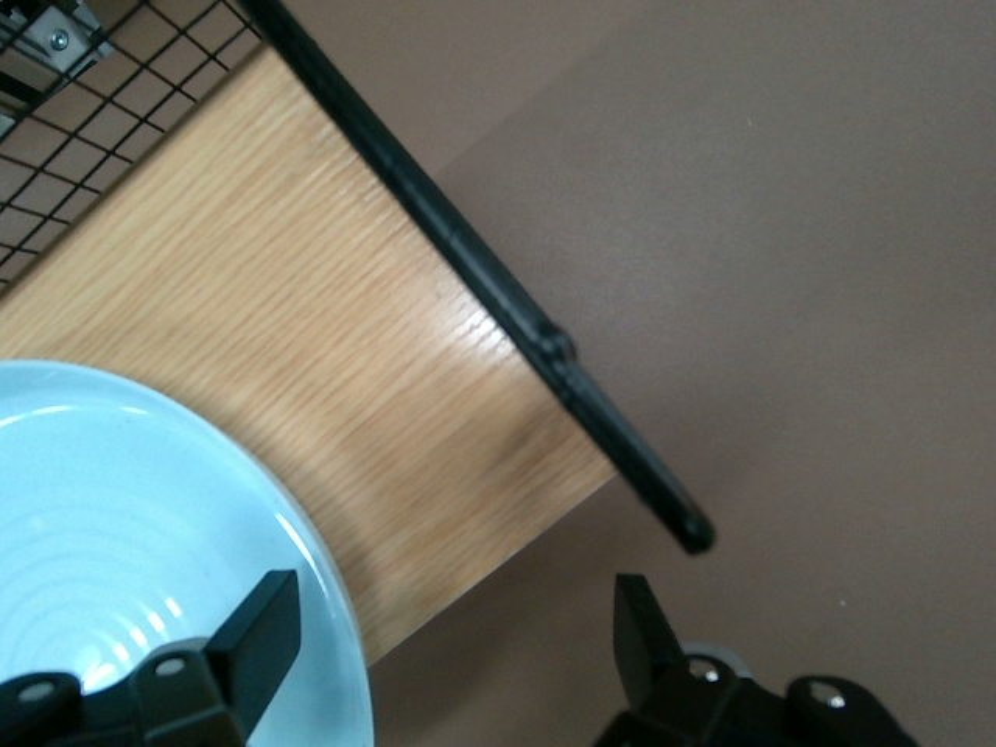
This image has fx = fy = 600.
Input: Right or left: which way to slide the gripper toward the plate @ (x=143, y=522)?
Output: Should be left.
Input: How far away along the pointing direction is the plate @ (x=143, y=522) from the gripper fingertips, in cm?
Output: 0.7 centimeters forward.
